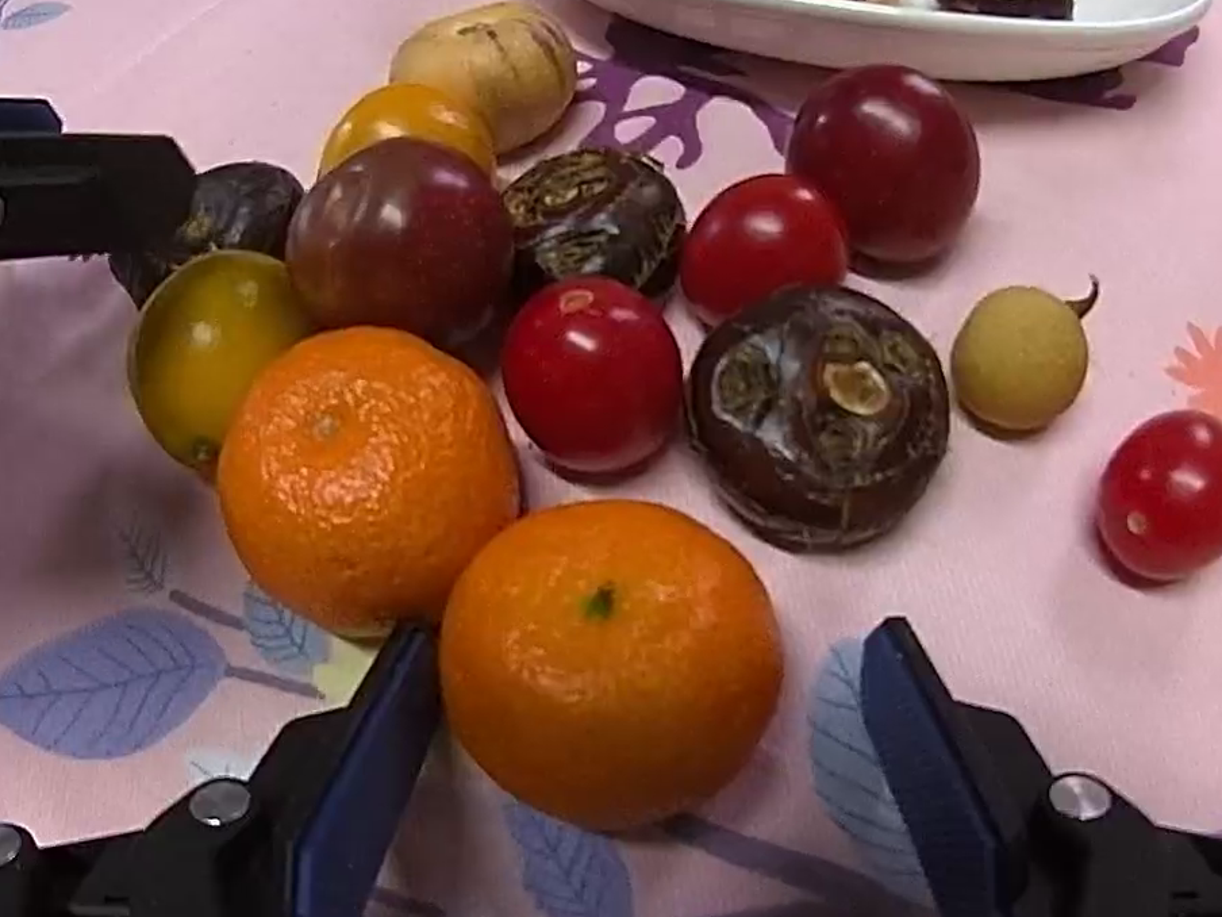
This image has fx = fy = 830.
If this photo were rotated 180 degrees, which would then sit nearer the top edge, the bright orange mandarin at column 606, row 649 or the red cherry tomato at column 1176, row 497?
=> the bright orange mandarin
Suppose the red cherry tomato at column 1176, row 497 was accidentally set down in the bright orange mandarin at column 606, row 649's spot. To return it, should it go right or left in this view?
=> right
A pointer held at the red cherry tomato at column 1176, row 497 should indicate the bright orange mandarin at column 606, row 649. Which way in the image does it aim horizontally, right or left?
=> left
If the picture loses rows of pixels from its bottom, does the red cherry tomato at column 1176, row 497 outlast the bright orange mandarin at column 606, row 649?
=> yes
